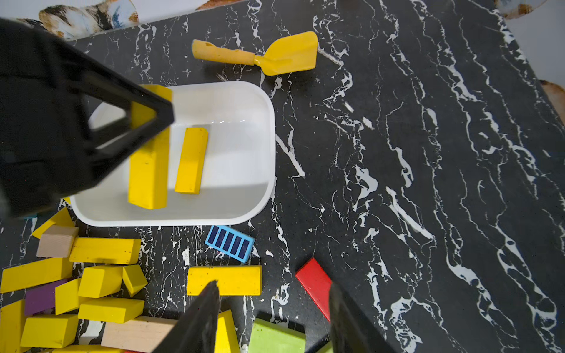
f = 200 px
If the long yellow bar near (144, 181) is tapped gently on its left side as the camera sees it, so it shifts a bit, are the yellow block near (238, 280) and the long yellow bar near (144, 181) closer together or further apart afterwards?
closer together
When handing tools across in bottom-to-top image order, which of the yellow block near (238, 280) or the long yellow bar near (144, 181) passes over last?
the long yellow bar
Is it wrong to say that the yellow block near (238, 280) sits left of the long yellow bar near (144, 181) from the camera's point of view?
yes
